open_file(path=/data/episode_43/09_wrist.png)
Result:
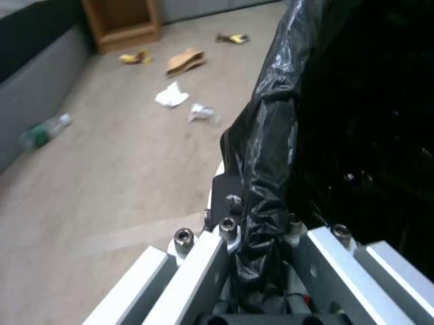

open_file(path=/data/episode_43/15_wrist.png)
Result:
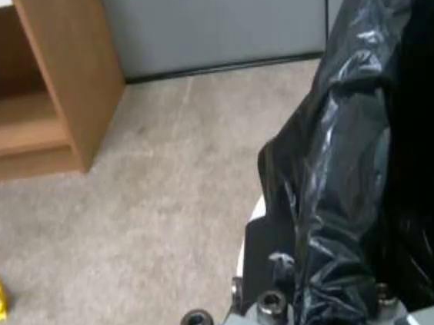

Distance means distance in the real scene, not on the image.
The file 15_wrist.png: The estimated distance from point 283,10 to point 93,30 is 44.6 centimeters.
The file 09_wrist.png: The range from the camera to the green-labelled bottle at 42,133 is 83.7 centimeters.
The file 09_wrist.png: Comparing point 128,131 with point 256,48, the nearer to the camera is point 128,131.
